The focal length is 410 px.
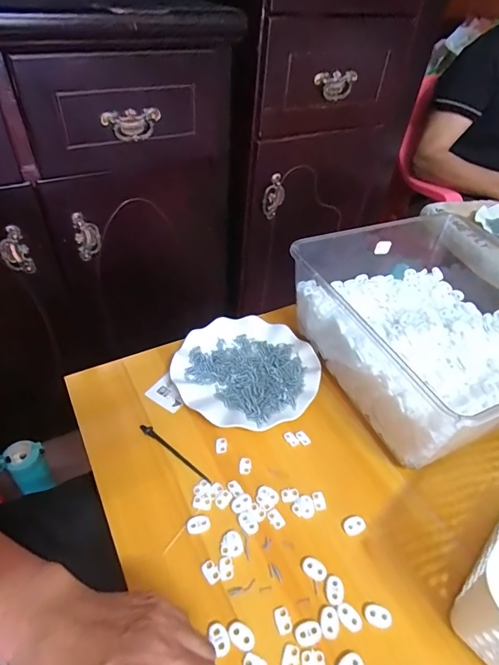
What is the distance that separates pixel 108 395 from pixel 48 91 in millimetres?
409

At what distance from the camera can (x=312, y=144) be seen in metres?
0.756

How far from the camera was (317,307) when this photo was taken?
51.6 centimetres

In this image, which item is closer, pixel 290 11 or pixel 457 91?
pixel 290 11

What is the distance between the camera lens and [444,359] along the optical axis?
49.5cm

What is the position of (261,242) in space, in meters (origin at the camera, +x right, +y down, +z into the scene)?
(0.025, -0.190, 0.856)

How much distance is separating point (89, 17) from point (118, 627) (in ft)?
2.065

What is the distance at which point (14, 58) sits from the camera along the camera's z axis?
491 mm

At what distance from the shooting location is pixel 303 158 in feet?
2.520

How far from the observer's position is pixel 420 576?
383 millimetres

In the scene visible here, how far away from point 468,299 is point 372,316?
0.172 m

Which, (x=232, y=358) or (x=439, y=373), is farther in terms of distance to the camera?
(x=232, y=358)

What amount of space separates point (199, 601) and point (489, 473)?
34.6cm

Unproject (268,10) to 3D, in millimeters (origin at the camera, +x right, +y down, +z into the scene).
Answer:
(27, -462, 585)

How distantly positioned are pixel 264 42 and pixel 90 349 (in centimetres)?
61.8

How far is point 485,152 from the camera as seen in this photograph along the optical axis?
1.119 m

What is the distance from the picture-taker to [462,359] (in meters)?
0.493

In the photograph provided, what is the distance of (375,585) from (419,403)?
0.175 metres

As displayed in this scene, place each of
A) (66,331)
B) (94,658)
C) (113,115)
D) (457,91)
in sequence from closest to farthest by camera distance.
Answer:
(94,658)
(113,115)
(66,331)
(457,91)

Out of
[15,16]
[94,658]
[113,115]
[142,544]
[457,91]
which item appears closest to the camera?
[94,658]

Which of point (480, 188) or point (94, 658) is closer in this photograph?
point (94, 658)

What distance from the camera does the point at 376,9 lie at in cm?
68.3

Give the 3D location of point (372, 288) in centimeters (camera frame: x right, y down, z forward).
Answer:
(18.1, -6.4, 59.9)
